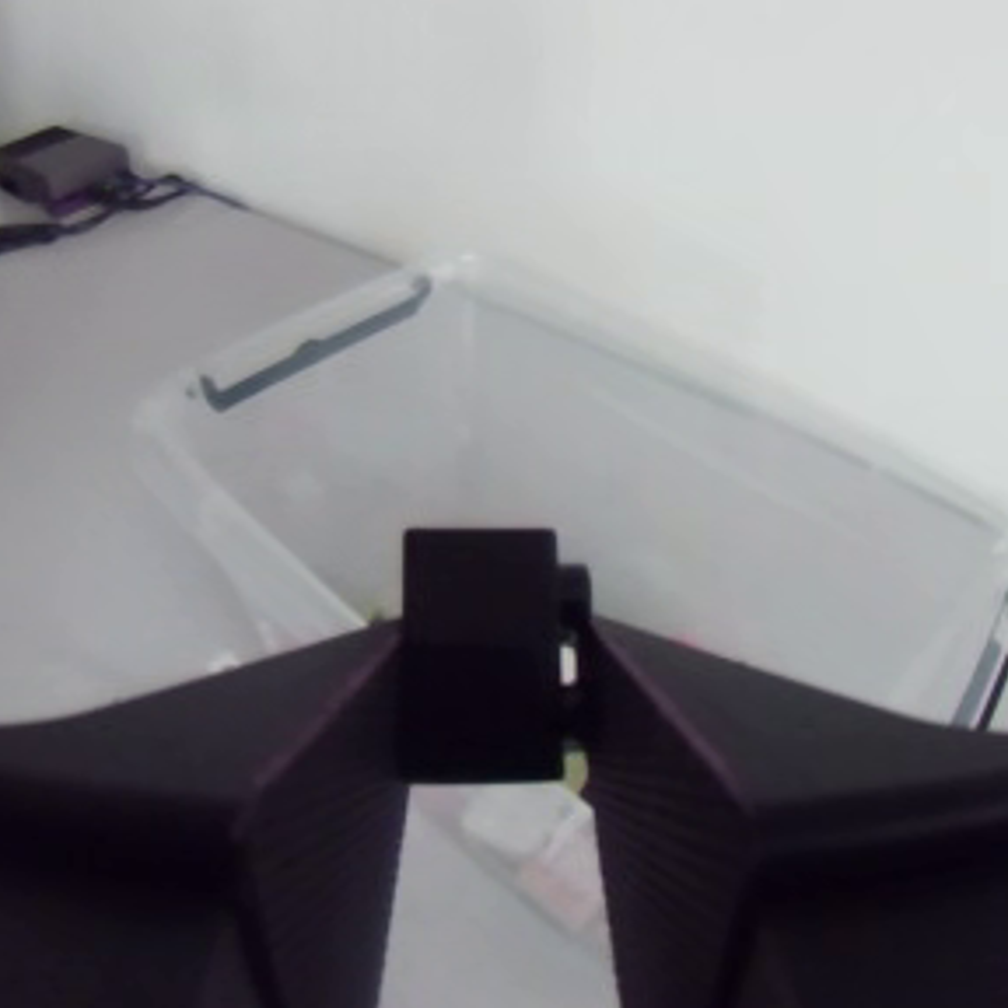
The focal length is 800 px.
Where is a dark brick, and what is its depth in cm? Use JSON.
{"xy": [484, 642], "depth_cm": 9.8}
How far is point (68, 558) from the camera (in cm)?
43.3
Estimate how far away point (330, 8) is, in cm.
62.5
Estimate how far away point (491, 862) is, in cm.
29.9
